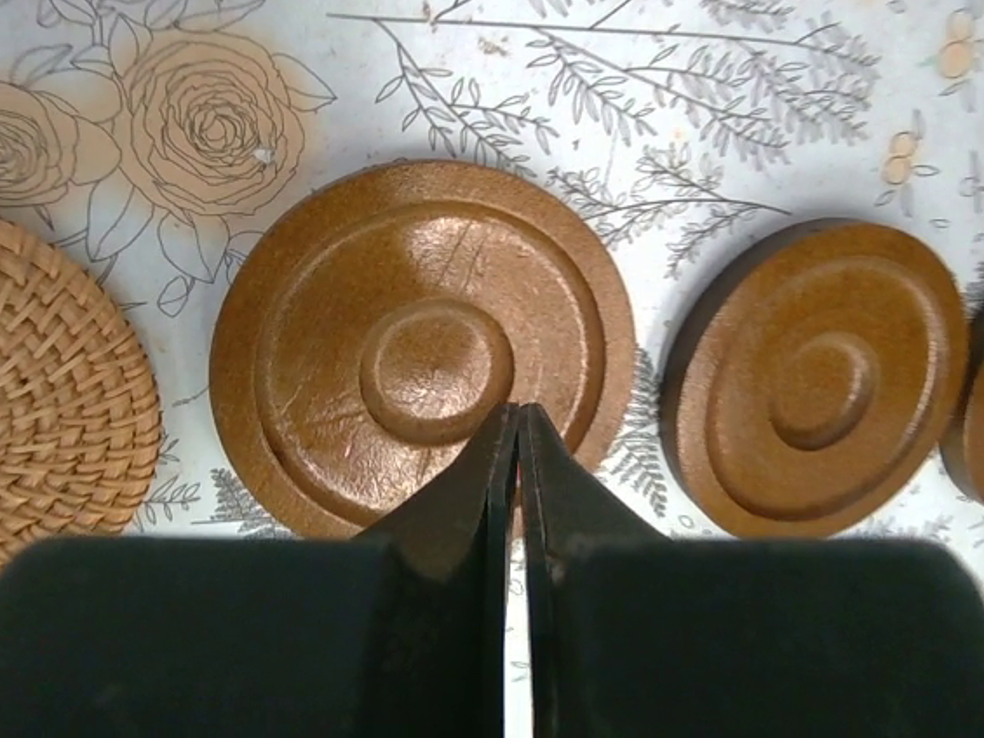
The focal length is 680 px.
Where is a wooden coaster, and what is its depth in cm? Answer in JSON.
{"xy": [815, 371], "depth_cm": 21.8}
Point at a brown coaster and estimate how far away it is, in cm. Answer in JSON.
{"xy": [429, 293], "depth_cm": 17.0}
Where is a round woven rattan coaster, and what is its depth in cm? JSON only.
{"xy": [65, 408], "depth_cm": 15.2}
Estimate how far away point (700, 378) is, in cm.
19.7
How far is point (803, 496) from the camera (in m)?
0.226
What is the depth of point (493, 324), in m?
0.178
